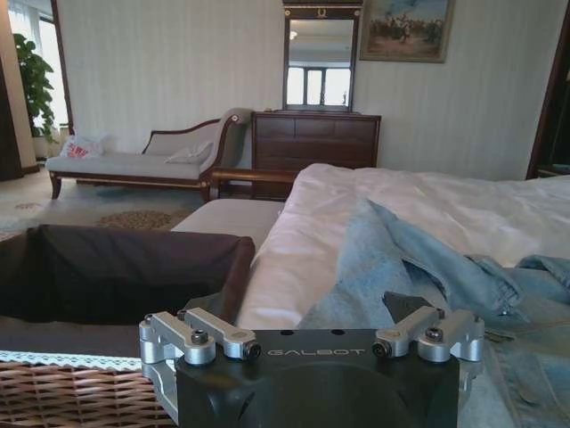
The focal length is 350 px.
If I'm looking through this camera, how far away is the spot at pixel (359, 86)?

Approx. 3471 millimeters.

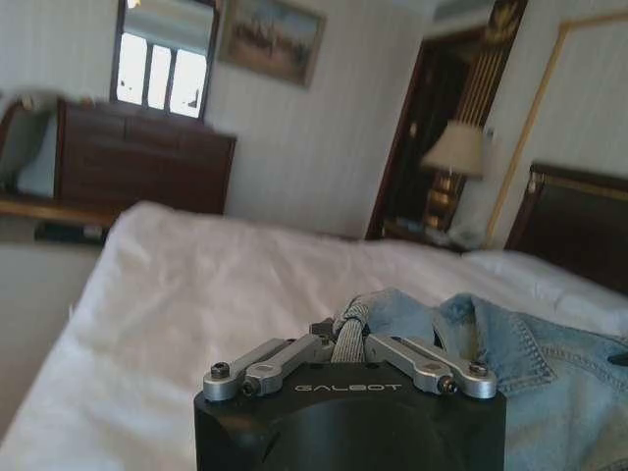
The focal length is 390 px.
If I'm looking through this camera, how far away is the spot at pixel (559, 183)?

Approx. 2108 millimeters.

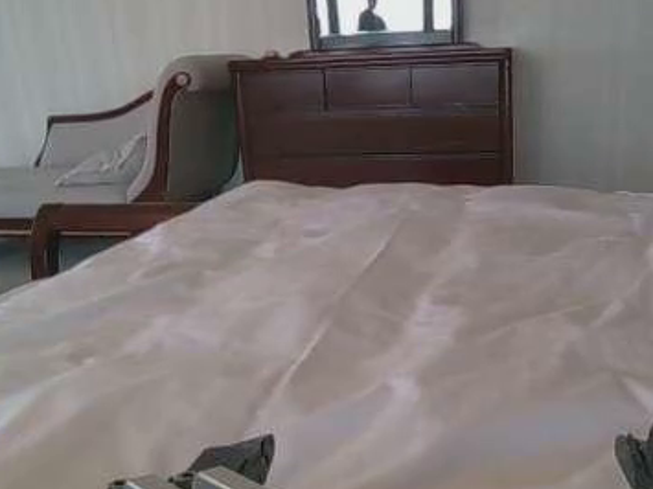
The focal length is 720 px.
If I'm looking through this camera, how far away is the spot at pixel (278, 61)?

Approx. 3047 millimeters.

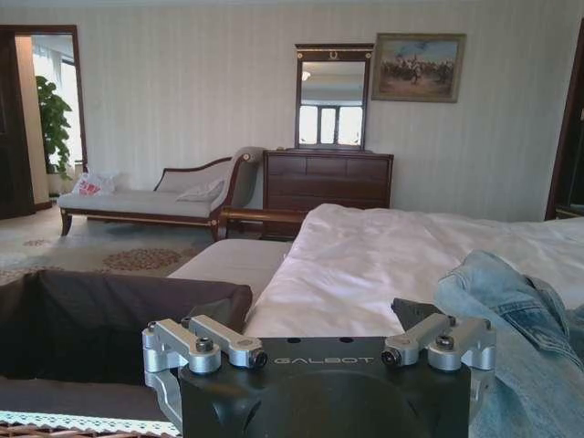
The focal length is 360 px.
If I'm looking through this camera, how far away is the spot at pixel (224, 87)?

Approx. 3645 millimeters.

